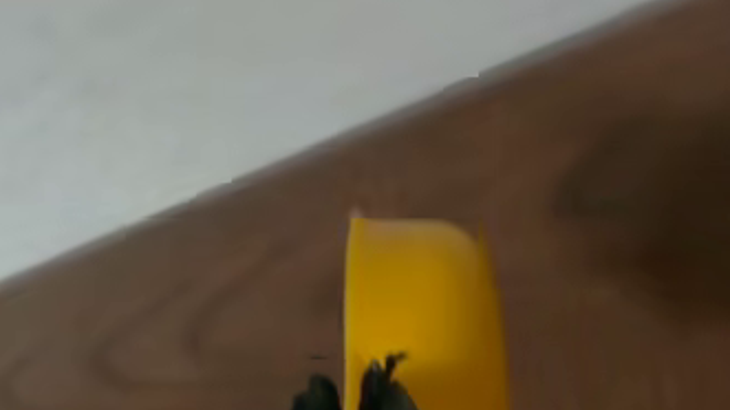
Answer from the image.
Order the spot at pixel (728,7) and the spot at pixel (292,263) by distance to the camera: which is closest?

spot at pixel (728,7)

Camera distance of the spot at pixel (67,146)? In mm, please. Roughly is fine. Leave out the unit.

456

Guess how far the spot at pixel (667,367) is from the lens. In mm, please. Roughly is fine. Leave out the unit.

272

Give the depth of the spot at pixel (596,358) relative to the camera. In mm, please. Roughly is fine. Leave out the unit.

289

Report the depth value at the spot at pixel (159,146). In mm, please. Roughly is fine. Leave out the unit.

454

